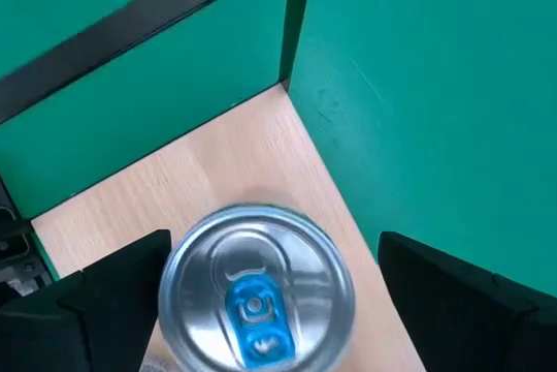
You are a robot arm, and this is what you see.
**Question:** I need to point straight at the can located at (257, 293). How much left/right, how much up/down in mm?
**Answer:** 7 mm left and 1 mm down.

